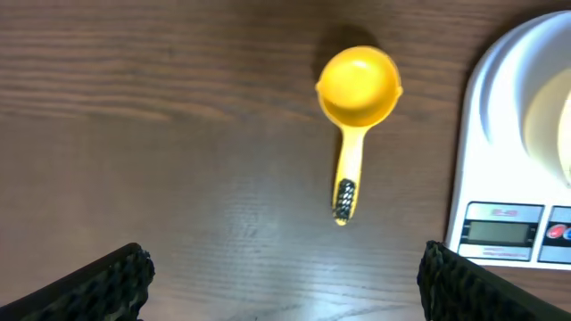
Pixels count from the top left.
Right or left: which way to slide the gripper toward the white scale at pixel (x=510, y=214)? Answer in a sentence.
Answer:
The answer is right.
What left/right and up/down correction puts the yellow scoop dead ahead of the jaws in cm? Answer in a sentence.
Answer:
I'd say 6.4 cm right and 1.6 cm up.
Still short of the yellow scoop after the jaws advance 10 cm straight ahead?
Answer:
Yes.
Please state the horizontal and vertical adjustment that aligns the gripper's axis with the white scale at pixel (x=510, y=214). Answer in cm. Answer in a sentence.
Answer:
Shift 19.7 cm right and 8.1 cm down.
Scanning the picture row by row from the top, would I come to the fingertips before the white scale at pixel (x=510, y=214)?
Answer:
No.
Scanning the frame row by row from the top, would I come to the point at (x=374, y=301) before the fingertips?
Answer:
No.
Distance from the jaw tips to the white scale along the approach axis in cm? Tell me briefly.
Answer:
About 13.6 cm along the axis.
